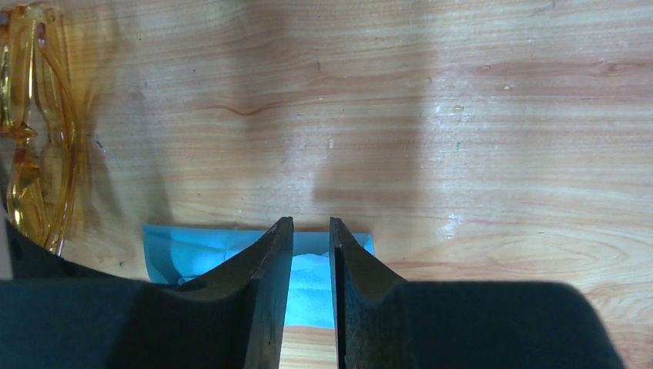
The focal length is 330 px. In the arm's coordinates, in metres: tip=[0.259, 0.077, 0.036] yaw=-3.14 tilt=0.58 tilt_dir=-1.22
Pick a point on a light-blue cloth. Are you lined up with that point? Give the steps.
Light-blue cloth: at (186, 251)
Going straight down, the gripper lands at: (321, 207)
Offset right in the image ≈ -0.080 m
Offset up in the image ≈ -0.034 m
Image right, in the arm's axes = (cos(yaw), sin(yaw)) = (cos(-3.14), sin(-3.14)) = (-1.000, -0.002)
Image up, in the arm's axes = (-sin(yaw), cos(yaw)) = (0.002, -1.000)
Move = offset right × image right + offset up × image up = -0.080 × (-1.000, -0.002) + (-0.034) × (0.002, -1.000) = (0.080, 0.034) m
Goal = tip + move = (0.259, 0.077) + (0.080, 0.034) = (0.339, 0.111) m
Length of the move = √(0.080² + 0.034²) = 0.087 m
Lined up (within 0.02 m)? 0.087 ≥ 0.02, so no
